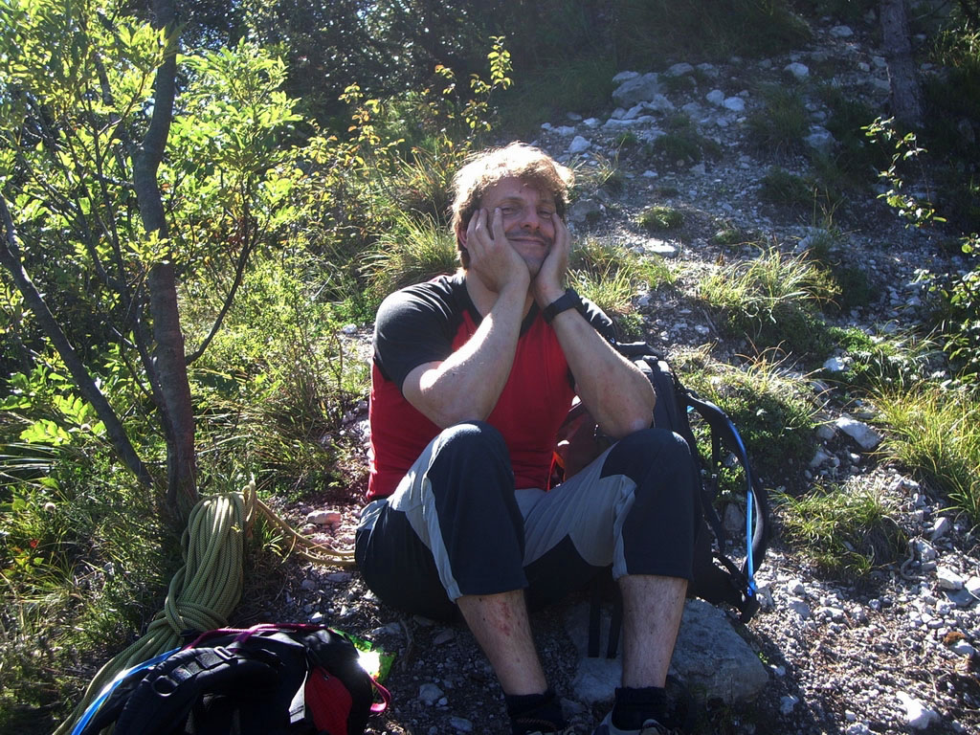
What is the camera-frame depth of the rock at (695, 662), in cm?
230.0
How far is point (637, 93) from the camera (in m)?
6.130
